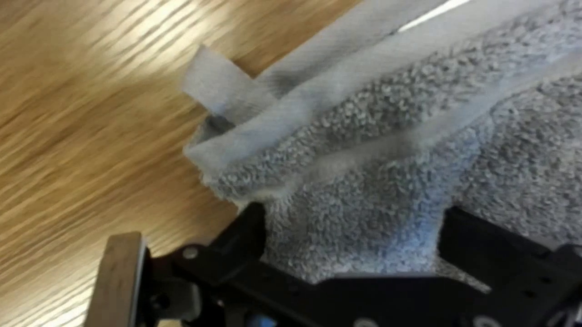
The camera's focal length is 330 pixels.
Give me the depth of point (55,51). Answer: 0.141 meters
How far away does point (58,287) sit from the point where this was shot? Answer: 0.176 meters
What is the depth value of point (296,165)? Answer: 0.148 meters
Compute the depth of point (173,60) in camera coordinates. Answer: 0.142 meters
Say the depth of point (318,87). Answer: 0.136 meters
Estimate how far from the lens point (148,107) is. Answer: 0.148 meters
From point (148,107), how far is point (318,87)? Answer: 0.076 meters
